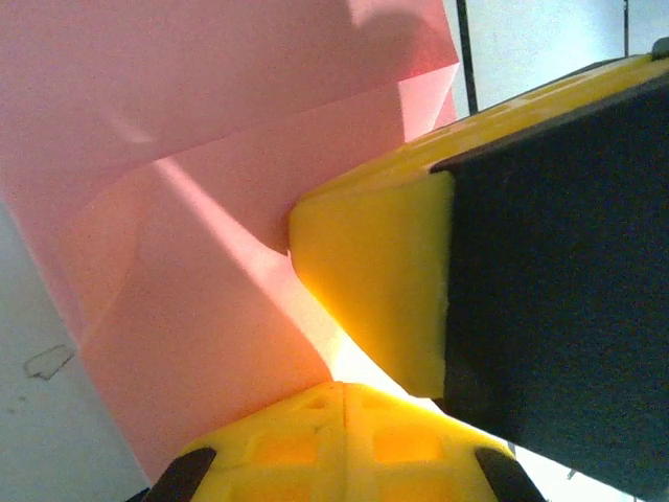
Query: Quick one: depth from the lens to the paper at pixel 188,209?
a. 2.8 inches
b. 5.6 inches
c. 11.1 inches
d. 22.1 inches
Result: a
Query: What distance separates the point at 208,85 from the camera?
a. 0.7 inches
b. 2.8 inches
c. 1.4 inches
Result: b
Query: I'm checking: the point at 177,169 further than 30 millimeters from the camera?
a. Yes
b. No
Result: a
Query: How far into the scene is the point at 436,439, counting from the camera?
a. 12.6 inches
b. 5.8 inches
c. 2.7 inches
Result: c
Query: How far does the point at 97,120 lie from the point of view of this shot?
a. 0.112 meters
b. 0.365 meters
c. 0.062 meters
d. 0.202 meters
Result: c
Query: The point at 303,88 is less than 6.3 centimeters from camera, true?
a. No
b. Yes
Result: a
